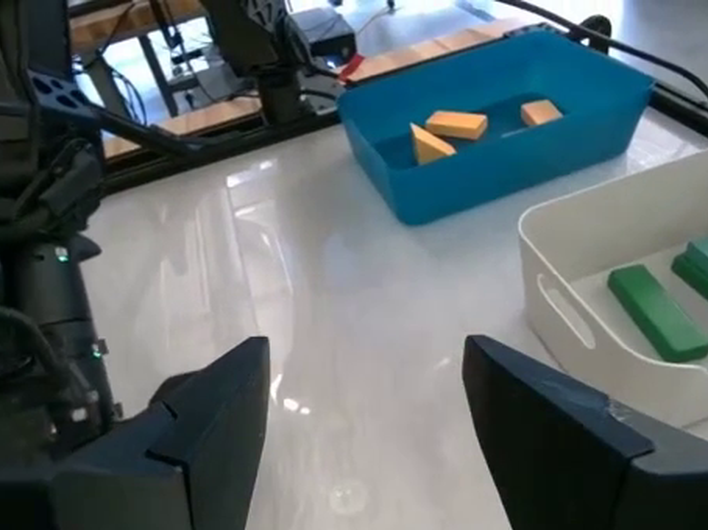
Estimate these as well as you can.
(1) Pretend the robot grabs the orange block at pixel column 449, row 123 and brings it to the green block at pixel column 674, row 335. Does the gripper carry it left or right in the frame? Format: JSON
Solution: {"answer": "right"}
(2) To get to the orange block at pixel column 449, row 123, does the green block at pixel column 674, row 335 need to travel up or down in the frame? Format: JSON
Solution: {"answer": "up"}
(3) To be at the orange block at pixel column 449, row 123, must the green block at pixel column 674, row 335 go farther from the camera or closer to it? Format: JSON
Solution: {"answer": "farther"}
